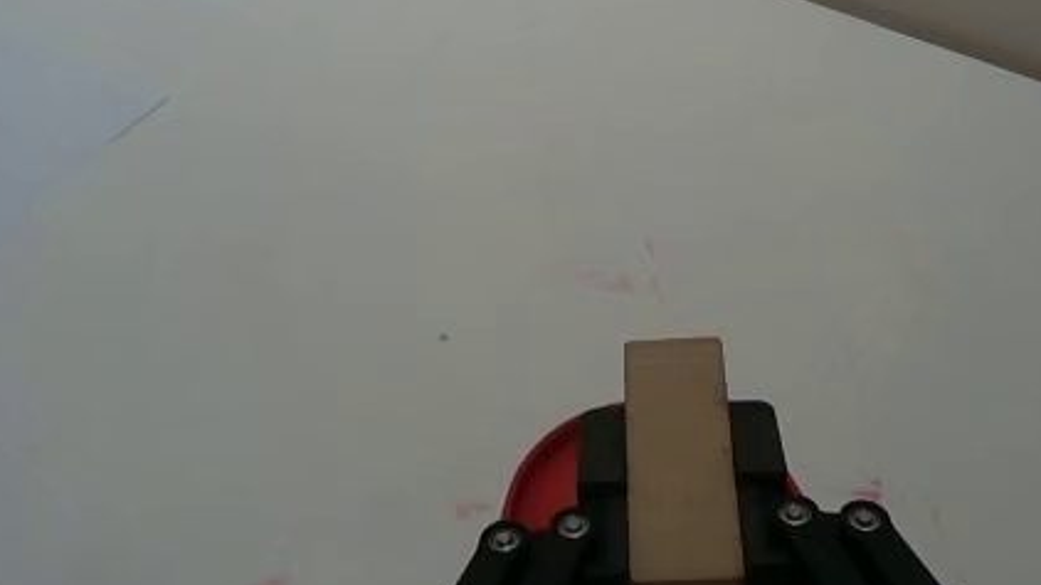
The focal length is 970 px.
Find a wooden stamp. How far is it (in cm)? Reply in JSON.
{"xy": [679, 482], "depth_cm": 15.0}
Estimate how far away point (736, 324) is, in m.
0.271
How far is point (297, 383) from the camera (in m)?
0.230
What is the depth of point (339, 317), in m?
0.245
